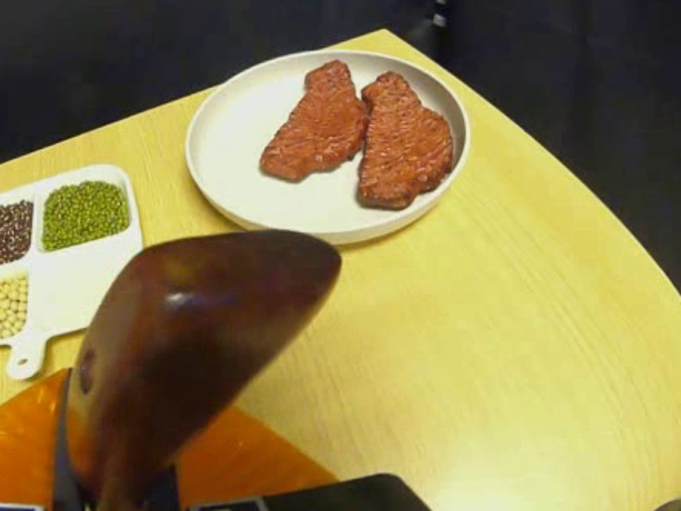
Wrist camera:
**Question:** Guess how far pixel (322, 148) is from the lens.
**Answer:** 33.8 centimeters

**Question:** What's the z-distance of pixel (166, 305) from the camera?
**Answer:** 6.0 centimeters

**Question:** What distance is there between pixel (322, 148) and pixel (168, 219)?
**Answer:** 12.1 centimeters

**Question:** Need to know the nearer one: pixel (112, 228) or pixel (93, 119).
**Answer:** pixel (112, 228)

